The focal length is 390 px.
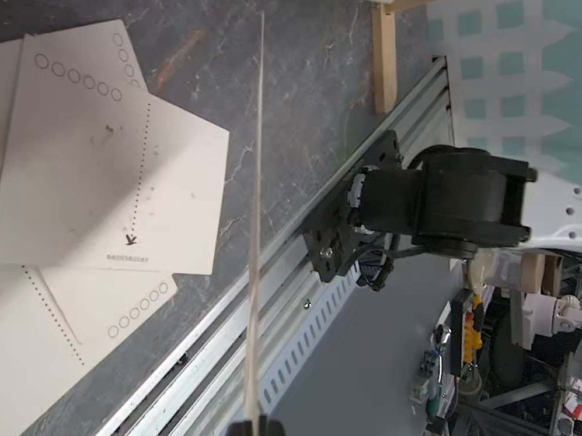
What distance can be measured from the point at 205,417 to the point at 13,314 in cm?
16.4

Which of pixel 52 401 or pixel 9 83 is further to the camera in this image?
pixel 52 401

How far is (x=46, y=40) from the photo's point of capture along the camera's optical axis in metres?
0.184

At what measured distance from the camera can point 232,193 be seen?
11.64 inches

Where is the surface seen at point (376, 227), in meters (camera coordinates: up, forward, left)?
(-0.009, 0.408, -0.084)

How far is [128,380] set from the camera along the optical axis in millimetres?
236

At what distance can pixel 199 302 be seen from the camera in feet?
0.914

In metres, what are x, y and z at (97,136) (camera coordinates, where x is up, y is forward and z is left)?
(0.043, 0.207, 0.108)

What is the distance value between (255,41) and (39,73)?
0.550 ft

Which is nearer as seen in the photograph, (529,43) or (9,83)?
(9,83)

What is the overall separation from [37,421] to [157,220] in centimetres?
12.2

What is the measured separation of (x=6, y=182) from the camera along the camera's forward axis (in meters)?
0.174

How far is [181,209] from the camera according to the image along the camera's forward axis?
25.8 cm

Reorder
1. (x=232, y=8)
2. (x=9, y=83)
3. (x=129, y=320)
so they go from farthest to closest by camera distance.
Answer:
(x=232, y=8), (x=129, y=320), (x=9, y=83)

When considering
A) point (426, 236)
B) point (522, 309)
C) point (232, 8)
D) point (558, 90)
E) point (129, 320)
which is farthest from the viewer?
point (522, 309)

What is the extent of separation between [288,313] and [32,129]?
0.252 m

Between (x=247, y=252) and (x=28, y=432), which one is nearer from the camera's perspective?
(x=28, y=432)

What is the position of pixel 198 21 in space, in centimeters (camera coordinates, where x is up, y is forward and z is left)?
(12.4, 25.9, 6.3)

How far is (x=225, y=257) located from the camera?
29.6cm

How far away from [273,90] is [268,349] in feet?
0.683

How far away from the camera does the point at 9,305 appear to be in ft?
0.587

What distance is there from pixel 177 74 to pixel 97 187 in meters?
0.089

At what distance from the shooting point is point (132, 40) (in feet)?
0.733
